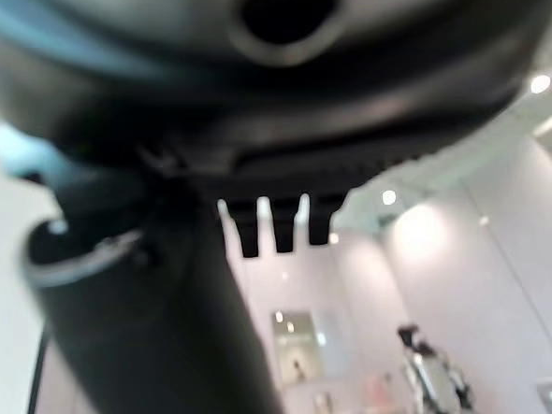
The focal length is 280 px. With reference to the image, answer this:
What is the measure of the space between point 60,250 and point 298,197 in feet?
0.253

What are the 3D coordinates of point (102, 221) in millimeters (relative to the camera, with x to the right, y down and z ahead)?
(-52, 5, 85)

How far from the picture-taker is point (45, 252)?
8.9 centimetres

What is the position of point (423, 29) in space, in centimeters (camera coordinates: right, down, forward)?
(2.6, -3.2, 5.2)

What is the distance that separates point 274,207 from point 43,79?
3.22 inches

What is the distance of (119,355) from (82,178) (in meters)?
0.059

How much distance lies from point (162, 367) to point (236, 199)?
0.064 m

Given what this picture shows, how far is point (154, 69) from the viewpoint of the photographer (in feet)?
0.174

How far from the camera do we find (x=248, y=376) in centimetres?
11.2

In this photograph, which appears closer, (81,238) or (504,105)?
(504,105)

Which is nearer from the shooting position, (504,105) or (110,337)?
(504,105)

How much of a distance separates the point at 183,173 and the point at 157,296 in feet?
0.144

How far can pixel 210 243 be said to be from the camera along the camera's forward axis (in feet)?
0.304

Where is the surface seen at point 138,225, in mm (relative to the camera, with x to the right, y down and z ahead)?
(-43, 6, 88)

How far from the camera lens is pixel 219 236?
9.5 centimetres

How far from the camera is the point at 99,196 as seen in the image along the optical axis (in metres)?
0.079

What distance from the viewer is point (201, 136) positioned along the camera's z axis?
0.207 ft

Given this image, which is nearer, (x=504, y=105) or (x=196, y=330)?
(x=504, y=105)

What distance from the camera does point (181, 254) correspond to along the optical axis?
0.092 m

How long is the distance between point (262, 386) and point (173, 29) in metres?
0.129

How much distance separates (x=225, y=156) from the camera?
6.7cm
